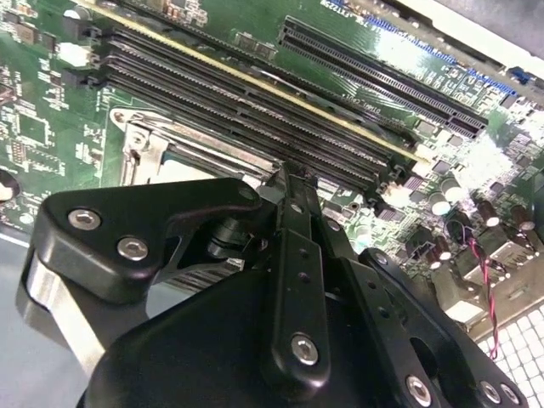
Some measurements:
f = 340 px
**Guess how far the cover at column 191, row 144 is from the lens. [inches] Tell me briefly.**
6.5 inches from the camera.

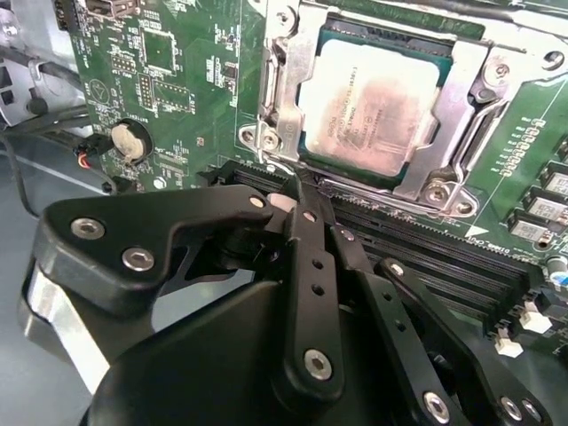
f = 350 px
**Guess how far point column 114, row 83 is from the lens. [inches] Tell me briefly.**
6.7 inches from the camera.

